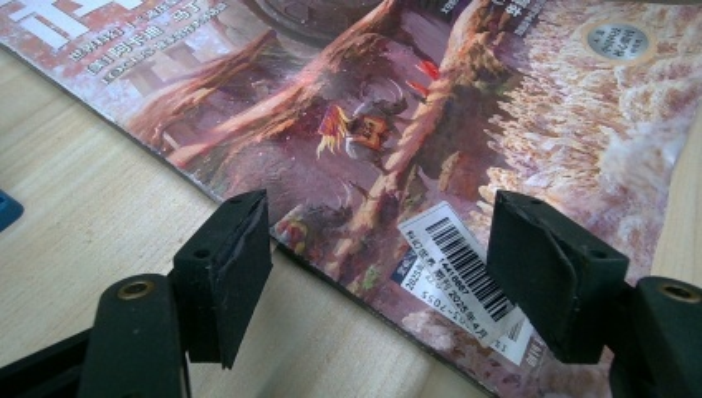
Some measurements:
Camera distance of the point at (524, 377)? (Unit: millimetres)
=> around 95 millimeters
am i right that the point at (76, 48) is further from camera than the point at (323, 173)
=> yes
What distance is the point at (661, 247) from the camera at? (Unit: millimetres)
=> around 120 millimeters
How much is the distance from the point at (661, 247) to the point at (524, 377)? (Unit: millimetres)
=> around 70 millimeters
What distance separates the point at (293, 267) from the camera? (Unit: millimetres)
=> around 107 millimeters
